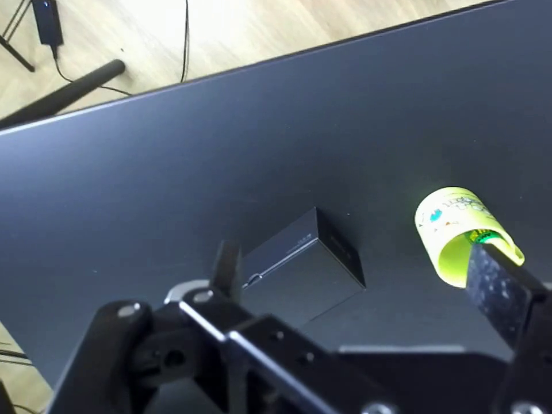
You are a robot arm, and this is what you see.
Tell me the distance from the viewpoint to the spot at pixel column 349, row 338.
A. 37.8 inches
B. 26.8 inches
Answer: B
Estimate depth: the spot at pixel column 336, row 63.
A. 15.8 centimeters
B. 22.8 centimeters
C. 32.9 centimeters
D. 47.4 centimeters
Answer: D
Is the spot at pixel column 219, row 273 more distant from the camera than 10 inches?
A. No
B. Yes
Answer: A
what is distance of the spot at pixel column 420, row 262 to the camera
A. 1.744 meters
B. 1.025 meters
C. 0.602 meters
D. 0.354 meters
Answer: C
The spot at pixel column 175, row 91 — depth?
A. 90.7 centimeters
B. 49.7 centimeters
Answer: B
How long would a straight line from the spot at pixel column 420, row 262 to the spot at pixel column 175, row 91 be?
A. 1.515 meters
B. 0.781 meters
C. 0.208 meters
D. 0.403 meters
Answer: D
